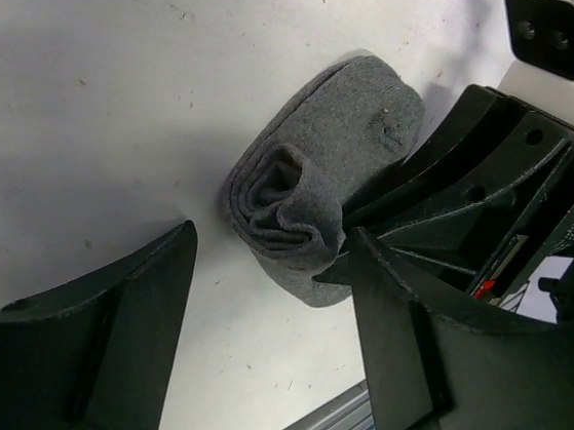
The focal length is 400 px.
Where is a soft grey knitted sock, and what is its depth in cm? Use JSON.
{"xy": [350, 124], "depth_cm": 17.5}
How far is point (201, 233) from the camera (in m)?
0.158
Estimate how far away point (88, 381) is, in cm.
6.9
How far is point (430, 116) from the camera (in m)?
0.242
